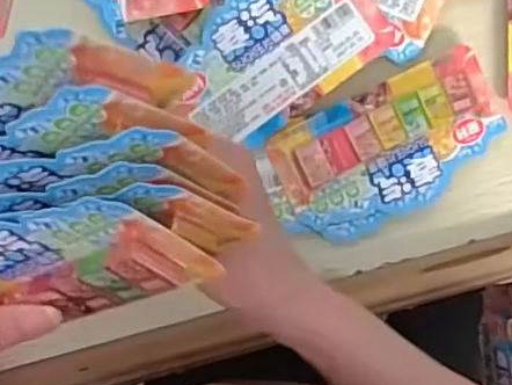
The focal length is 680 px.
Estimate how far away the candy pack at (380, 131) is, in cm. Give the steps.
Edge pixels: (273, 205), (496, 98)
True span ≈ 15.2 cm
Apparent span = √((496 - 273)² + (205 - 98)²) = 247 px
Distance = focal length × true span / apparent span = 680 × 15.2 / 247 = 41.8 cm
